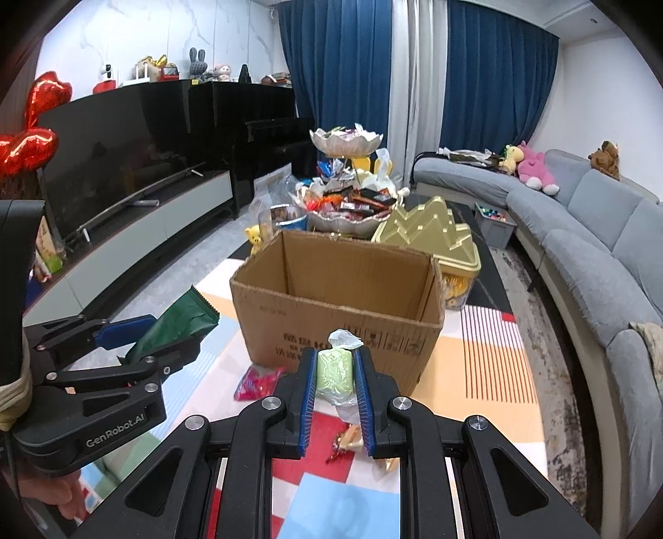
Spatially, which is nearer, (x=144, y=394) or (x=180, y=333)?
(x=144, y=394)

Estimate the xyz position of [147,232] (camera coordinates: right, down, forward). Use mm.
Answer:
(-979, -274, 1048)

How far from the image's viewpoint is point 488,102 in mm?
1713

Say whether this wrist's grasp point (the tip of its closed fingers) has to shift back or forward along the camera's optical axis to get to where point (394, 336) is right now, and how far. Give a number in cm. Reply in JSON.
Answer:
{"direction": "forward", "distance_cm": 10.6}

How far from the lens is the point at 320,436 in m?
0.275

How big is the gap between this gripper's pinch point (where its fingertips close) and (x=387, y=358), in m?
0.145

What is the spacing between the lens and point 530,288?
1.128 m

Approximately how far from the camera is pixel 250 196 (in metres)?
2.122

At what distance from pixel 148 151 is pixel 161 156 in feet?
0.409

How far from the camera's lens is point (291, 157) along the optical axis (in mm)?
1972

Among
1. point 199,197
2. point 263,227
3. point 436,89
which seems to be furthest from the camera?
point 436,89

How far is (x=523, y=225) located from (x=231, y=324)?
5.356 ft

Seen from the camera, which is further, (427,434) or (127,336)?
(127,336)

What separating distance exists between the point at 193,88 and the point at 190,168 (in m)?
0.642

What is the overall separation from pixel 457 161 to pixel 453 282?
1.799 meters

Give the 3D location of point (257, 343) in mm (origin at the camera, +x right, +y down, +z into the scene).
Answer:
(-102, 76, 316)

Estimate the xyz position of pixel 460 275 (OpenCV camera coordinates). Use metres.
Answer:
(0.218, -0.017, 0.407)

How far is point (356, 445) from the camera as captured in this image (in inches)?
9.36

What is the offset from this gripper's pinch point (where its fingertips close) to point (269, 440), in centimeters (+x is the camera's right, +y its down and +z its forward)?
(-2.0, 0.9, -6.6)

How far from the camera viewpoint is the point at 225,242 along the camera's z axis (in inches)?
59.76

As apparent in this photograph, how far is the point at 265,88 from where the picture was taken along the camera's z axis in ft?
5.843

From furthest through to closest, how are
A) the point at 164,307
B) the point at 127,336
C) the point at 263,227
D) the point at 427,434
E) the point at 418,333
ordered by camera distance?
the point at 164,307 > the point at 263,227 > the point at 418,333 > the point at 127,336 > the point at 427,434

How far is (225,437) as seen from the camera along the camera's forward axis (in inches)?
2.42

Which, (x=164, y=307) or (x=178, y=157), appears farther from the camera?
(x=178, y=157)

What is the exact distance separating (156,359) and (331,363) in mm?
94

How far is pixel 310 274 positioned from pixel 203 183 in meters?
1.384

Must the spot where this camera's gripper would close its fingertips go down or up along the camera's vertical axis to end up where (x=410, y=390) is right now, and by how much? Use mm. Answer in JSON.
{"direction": "down", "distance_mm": 92}
